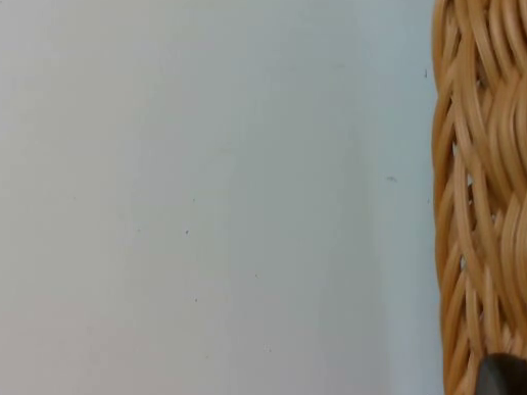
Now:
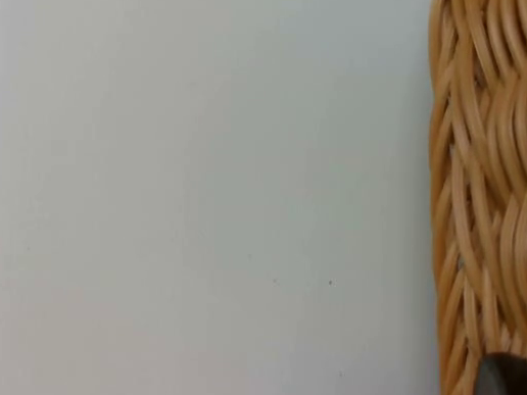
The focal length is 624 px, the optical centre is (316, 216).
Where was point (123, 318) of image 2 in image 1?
[12, 260]
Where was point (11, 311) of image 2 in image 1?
out of view
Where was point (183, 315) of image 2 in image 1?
[61, 258]
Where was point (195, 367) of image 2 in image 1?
[72, 296]
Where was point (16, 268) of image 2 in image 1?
out of view
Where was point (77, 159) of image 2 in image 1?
out of view
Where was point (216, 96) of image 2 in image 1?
[85, 97]
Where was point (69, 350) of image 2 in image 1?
out of view
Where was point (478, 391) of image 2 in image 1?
on the gripper
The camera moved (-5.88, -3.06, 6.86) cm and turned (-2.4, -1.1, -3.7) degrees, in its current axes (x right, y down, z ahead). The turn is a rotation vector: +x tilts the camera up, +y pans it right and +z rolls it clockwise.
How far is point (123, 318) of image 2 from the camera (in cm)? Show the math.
Same point in image 1: (12, 260)
Lens distortion: small
Corrected for the turn = (12, 260) rotated by (2.4, 1.1, 3.7) degrees = (26, 214)
Disparity in y = 214 - 318 = -104 px
Pixels from centre = 214 - 216 = -2 px
Depth = (focal length * move down - pixels from centre * move ahead) / disparity = (624 * (-3.06) - (-2) * 6.86) / (-104) = (-1909.44 - (-13.72)) / (-104) = -1895.72 / (-104) = 18.2 cm
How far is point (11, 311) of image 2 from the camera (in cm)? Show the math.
Same point in image 1: out of view, so can't triangulate
Depth by eye ~ 16.8 cm
